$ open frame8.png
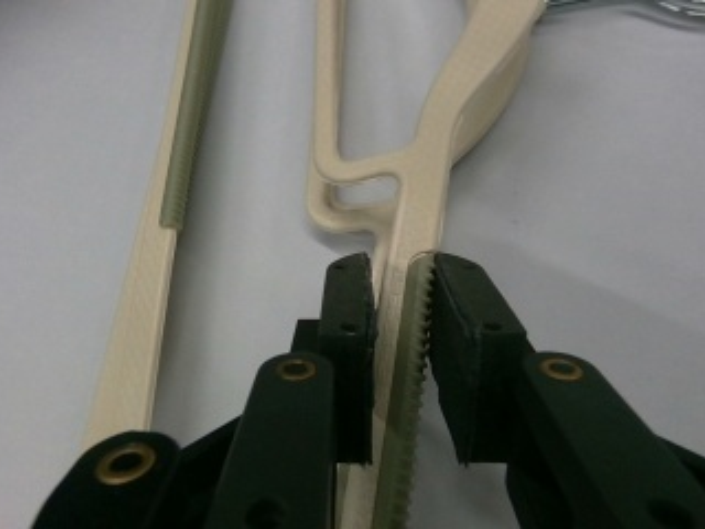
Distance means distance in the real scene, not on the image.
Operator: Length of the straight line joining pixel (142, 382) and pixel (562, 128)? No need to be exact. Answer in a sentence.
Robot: Taking depth into account, pixel (142, 382) and pixel (562, 128) are 134 mm apart.
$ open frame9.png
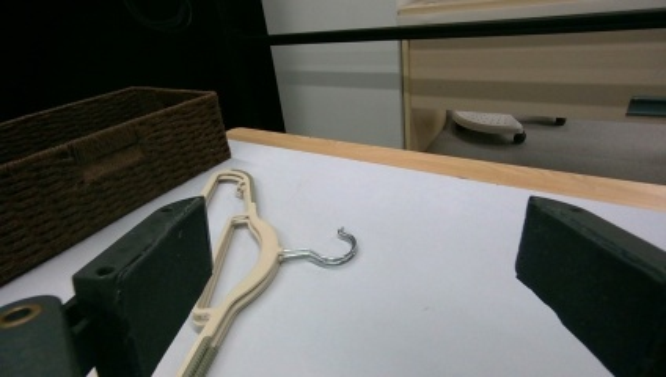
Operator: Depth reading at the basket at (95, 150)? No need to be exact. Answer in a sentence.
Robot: The basket at (95, 150) is at a depth of 429 mm.
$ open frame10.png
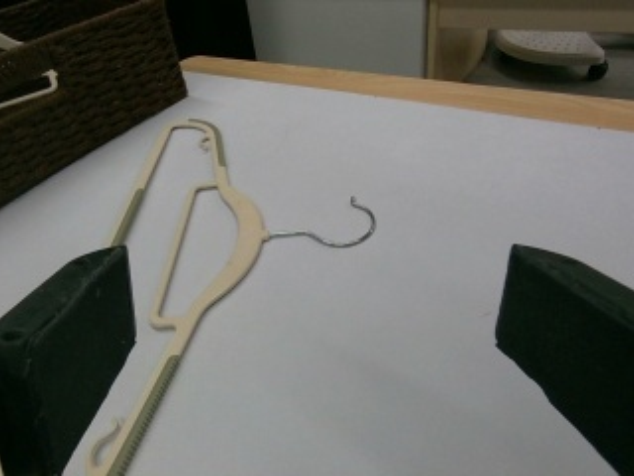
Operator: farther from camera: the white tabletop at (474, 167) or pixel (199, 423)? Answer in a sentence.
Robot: Of the white tabletop at (474, 167) and pixel (199, 423), the more remote from the camera is the white tabletop at (474, 167).
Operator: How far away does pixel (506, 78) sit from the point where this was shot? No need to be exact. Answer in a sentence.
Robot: The estimated depth of pixel (506, 78) from the camera is 1756 mm.
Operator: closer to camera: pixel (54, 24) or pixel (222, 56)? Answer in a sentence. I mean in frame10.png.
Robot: Of pixel (54, 24) and pixel (222, 56), the shallower in depth is pixel (54, 24).
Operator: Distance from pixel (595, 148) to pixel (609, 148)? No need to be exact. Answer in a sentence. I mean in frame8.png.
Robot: The Euclidean distance from pixel (609, 148) to pixel (595, 148) measures 3 mm.
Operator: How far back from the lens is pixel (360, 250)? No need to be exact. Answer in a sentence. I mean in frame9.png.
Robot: The estimated depth of pixel (360, 250) from the camera is 360 mm.
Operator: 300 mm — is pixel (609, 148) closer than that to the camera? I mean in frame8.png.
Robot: yes
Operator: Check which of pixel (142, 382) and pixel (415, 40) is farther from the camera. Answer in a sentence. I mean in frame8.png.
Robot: In terms of distance to the camera, between pixel (142, 382) and pixel (415, 40) the larger belongs to pixel (415, 40).
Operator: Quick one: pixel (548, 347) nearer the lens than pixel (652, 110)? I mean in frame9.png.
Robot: yes
